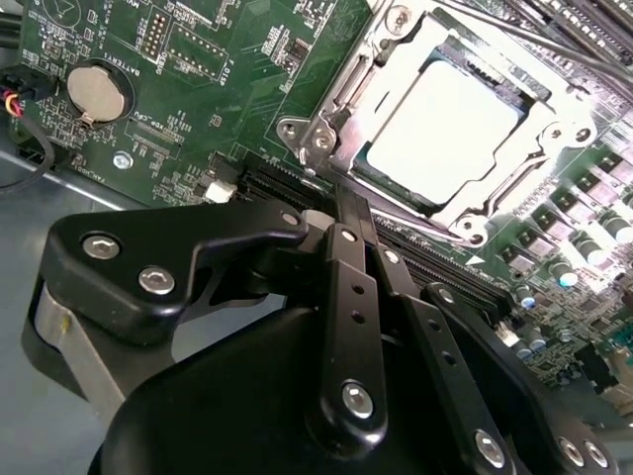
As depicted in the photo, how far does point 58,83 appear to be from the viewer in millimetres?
143

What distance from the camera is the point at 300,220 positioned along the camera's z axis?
0.115 metres

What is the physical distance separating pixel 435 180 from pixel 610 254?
3.75 inches

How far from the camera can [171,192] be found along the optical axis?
167 millimetres

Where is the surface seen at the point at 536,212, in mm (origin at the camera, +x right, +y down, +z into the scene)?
(93, -10, 164)

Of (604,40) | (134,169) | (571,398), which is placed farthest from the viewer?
(571,398)

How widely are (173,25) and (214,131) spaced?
1.48 inches

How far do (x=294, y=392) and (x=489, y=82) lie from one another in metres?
0.119

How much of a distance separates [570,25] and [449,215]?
0.242 ft

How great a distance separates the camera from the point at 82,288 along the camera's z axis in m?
0.067

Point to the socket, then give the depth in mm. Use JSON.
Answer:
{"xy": [434, 130], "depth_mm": 138}

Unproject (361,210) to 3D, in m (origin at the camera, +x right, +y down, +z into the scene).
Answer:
(0.017, -0.009, 0.143)

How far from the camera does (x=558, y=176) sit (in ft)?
0.506

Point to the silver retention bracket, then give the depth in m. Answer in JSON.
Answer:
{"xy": [347, 94], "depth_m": 0.134}

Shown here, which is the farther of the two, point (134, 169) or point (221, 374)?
point (134, 169)

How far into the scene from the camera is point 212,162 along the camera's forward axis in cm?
15.8

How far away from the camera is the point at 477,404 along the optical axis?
73 millimetres

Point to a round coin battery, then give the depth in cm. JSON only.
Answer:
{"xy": [96, 94], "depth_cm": 13.9}

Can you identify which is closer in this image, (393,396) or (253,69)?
(393,396)

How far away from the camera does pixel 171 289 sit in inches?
2.80
